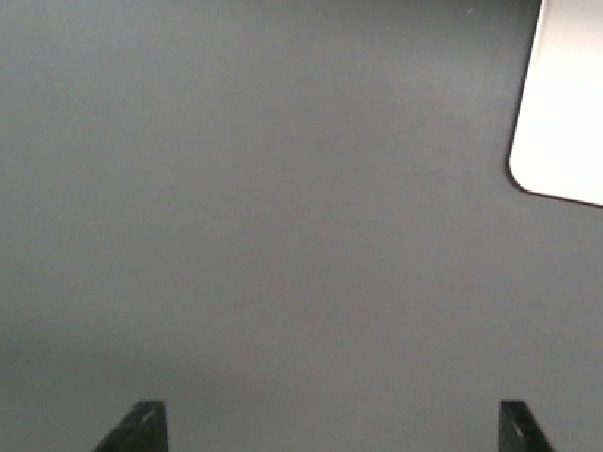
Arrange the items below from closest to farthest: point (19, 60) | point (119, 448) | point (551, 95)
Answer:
point (119, 448)
point (551, 95)
point (19, 60)

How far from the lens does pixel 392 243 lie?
0.65 m

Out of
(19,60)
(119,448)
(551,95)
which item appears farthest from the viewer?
(19,60)

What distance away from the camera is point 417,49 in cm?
62.1

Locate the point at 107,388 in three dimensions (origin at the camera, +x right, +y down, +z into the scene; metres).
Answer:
(-0.224, 0.189, 0.684)

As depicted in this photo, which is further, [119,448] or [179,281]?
[179,281]

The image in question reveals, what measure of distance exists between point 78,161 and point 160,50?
15.5cm

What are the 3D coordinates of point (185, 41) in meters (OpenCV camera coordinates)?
(-0.128, -0.205, 0.638)

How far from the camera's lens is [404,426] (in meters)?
0.67

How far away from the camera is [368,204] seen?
2.109ft

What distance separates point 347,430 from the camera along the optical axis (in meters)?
0.67

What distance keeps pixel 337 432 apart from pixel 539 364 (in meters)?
0.25

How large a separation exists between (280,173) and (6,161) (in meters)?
0.31

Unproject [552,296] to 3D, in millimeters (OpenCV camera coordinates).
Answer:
(296, 83, 639)

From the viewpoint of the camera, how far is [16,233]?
0.67 meters

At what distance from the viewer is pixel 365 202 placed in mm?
643

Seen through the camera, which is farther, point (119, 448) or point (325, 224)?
point (325, 224)

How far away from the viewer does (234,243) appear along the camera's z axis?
0.66 metres

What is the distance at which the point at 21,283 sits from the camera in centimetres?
67.9

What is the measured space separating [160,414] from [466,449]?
23.95 inches

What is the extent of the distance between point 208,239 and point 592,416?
0.51 meters

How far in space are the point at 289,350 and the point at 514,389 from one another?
0.27m

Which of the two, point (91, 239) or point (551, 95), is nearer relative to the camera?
point (551, 95)
